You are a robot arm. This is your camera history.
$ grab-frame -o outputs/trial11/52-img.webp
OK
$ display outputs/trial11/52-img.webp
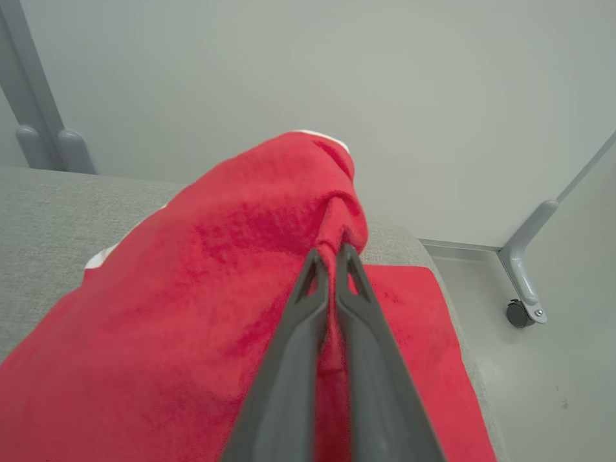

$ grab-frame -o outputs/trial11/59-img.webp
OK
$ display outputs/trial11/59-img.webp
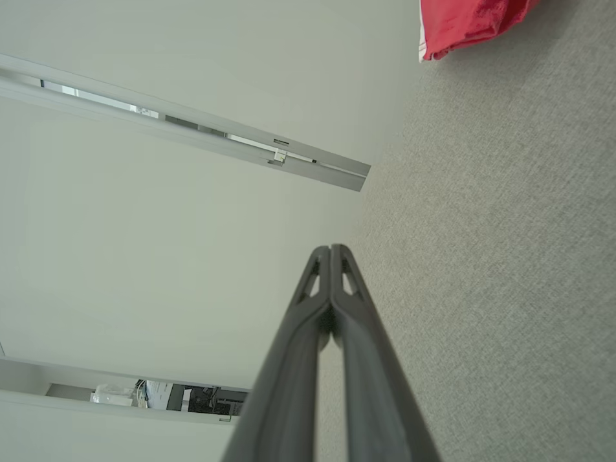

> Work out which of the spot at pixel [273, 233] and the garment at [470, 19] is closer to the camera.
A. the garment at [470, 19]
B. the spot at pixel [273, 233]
A
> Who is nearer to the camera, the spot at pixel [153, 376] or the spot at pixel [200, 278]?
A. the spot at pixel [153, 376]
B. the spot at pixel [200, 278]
B
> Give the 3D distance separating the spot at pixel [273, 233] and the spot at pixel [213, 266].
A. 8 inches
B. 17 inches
A
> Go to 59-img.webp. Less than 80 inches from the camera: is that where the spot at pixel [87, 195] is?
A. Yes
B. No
A
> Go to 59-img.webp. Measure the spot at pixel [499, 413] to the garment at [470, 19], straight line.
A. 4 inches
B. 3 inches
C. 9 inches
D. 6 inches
C
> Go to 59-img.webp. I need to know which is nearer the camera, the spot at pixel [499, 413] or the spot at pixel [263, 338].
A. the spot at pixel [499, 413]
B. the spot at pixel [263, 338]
A
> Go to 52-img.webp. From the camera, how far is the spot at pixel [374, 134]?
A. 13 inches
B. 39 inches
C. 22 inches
C
